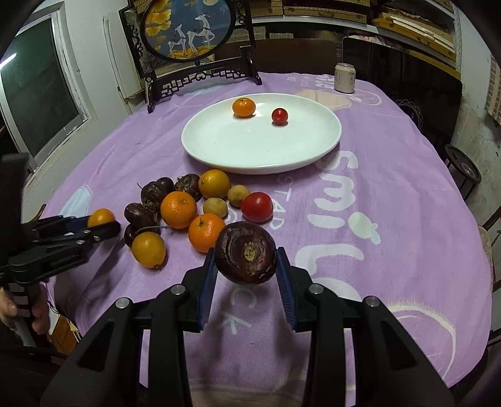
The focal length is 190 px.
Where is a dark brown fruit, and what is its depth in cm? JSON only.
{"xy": [246, 250], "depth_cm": 11.0}
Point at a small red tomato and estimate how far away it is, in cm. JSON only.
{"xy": [258, 205], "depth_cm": 18.6}
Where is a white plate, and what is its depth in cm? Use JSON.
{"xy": [251, 146], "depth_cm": 28.5}
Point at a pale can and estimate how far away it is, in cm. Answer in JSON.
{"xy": [345, 72], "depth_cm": 40.0}
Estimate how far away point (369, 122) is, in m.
0.31
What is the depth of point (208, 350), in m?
0.12
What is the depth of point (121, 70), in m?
0.99
